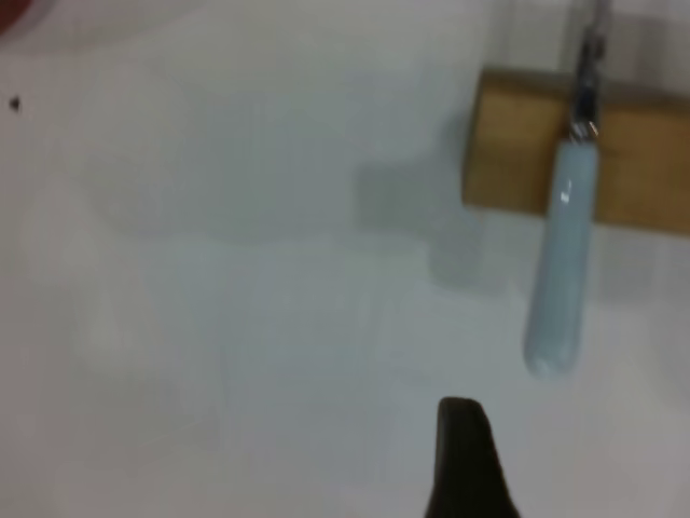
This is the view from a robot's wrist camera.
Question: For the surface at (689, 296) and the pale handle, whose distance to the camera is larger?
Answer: the surface at (689, 296)

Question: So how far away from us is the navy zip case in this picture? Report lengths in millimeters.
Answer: navy zip case not visible

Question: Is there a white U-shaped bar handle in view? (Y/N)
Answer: N

